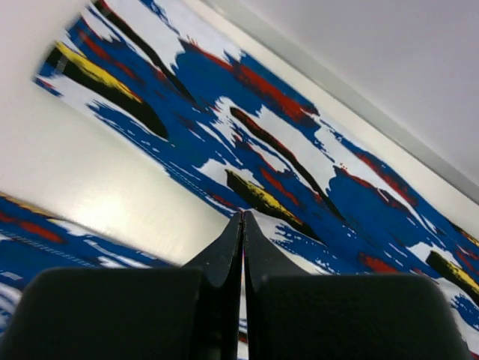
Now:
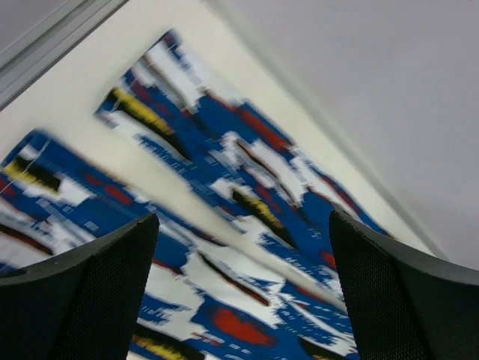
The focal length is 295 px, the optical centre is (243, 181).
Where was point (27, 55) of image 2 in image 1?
out of view
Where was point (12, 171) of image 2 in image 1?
out of view
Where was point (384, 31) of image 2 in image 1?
out of view
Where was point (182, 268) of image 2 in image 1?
hidden
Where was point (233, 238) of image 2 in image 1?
hidden
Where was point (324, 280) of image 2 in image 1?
hidden
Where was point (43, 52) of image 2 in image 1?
out of view
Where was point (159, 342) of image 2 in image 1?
out of view
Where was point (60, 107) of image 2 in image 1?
out of view
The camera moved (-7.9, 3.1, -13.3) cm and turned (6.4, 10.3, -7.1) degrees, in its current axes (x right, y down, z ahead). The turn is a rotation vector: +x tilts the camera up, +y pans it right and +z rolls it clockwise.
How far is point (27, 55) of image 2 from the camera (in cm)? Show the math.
In image 1: out of view, so can't triangulate
Depth by eye ~ 32.2 cm
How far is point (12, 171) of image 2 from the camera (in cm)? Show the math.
In image 1: out of view, so can't triangulate
Depth by eye ~ 30.5 cm
